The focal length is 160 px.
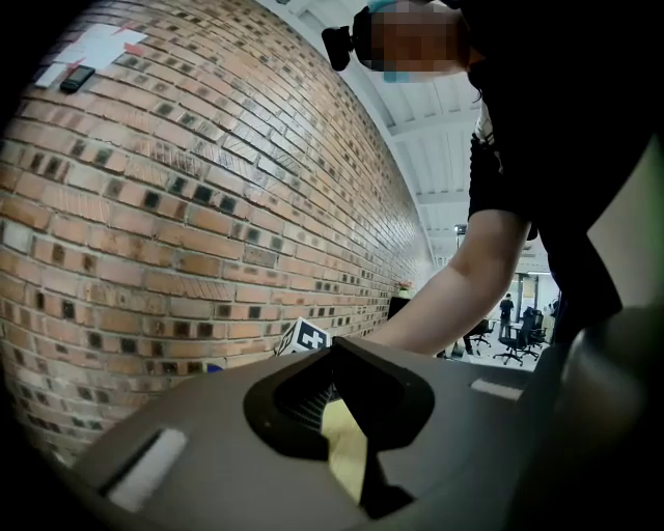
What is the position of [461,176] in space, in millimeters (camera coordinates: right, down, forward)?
(2237, -1497, 2057)

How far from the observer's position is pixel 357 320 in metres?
1.025

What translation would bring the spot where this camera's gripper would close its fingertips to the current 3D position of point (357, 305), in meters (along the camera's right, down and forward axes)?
(0.158, 0.228, 0.894)

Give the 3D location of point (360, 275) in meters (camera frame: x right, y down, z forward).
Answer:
(0.185, 0.082, 1.012)

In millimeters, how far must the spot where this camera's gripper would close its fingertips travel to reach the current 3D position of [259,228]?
469

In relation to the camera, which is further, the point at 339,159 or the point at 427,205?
the point at 427,205

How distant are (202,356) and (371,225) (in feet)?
3.771

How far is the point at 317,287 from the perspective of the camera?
70.5 centimetres

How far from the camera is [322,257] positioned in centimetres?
71.3

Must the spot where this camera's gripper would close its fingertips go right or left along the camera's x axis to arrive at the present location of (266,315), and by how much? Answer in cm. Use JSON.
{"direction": "left", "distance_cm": 23.9}

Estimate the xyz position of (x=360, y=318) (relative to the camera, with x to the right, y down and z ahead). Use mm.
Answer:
(200, 398, 1061)

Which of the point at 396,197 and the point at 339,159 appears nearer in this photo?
the point at 339,159

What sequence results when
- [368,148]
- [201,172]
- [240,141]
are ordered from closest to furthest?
[201,172], [240,141], [368,148]

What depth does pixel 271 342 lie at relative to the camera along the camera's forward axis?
52.4 centimetres

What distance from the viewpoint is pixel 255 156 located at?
1.410 feet

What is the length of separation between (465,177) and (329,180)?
288.8cm

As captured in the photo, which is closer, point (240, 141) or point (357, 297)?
point (240, 141)

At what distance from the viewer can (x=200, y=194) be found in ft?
1.067

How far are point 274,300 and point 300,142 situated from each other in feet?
2.125

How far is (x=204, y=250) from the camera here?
1.156 ft

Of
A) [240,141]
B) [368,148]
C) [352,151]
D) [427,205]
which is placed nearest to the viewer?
[240,141]

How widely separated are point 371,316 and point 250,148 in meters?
1.292

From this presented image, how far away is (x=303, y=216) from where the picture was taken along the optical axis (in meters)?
0.612

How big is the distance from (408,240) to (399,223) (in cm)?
46.2

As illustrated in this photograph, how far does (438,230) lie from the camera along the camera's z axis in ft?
12.265

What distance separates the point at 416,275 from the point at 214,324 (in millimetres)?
3080

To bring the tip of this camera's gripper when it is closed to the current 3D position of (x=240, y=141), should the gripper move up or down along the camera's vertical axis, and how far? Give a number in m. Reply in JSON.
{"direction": "up", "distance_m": 0.439}
